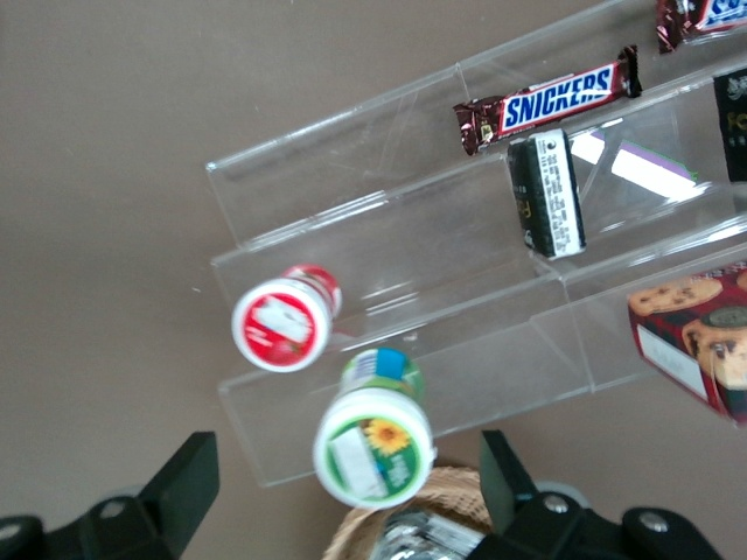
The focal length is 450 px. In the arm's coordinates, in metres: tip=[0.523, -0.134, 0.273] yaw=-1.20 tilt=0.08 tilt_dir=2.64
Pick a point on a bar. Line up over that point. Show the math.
Bar: at (549, 100)
Going straight down, the gripper lands at: (387, 284)
Gap right in the image ≈ 0.129 m
Gap up in the image ≈ 0.154 m
Image right, in the arm's axes = (cos(yaw), sin(yaw)) = (cos(-1.20), sin(-1.20)) = (0.362, -0.932)
Image up, in the arm's axes = (-sin(yaw), cos(yaw)) = (0.932, 0.362)
Move = gap right × image right + gap up × image up = 0.129 × (0.362, -0.932) + 0.154 × (0.932, 0.362) = (0.190, -0.064) m
New position = tip + move = (0.523, -0.134) + (0.190, -0.064) = (0.713, -0.198) m
Distance to move = √(0.190² + (-0.064)²) = 0.200 m
Already lined up (within 0.02 m)? 0.200 ≥ 0.02, so no
